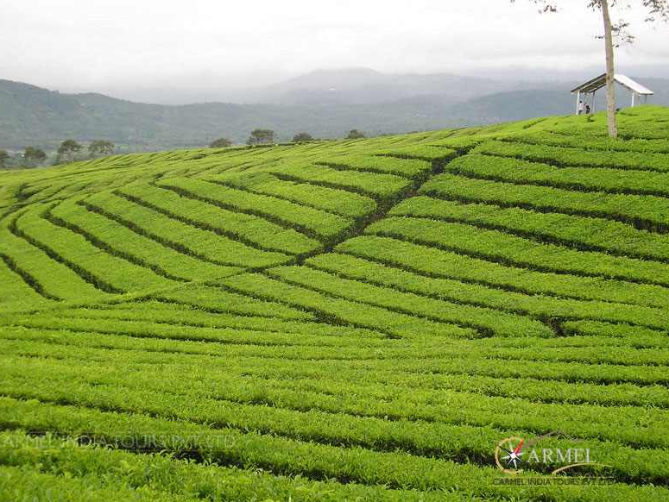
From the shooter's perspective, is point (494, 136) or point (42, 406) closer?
point (42, 406)

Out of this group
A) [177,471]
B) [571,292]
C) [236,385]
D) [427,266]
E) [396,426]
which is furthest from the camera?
[427,266]

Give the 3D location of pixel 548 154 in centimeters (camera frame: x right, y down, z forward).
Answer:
(1376, -619, 2986)

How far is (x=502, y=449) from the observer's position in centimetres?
873

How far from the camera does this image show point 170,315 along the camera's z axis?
1973 centimetres

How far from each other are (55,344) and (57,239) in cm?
2111

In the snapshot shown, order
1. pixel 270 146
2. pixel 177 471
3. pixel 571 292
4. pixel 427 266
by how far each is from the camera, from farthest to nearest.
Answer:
pixel 270 146
pixel 427 266
pixel 571 292
pixel 177 471

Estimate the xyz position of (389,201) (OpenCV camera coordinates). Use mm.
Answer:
(3622, -3255, 30464)

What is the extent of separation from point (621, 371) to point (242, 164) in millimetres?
44279

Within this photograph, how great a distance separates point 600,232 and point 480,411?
1554cm

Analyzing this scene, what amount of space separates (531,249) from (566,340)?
7.96m

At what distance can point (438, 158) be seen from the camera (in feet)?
111

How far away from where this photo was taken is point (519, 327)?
53.6 ft

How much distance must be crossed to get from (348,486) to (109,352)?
10558 millimetres

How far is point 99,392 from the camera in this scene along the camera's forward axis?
10502 millimetres

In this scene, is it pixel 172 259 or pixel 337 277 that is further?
pixel 172 259

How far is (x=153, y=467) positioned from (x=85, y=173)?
214ft

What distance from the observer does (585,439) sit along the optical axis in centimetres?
900

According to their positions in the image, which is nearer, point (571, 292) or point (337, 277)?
point (571, 292)

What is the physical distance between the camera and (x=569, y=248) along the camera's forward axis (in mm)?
21750

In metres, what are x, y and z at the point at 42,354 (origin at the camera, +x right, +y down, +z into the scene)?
(-9.03, 3.22, 14.42)

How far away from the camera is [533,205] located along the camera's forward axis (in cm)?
2535

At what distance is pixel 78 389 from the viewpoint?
34.9 feet
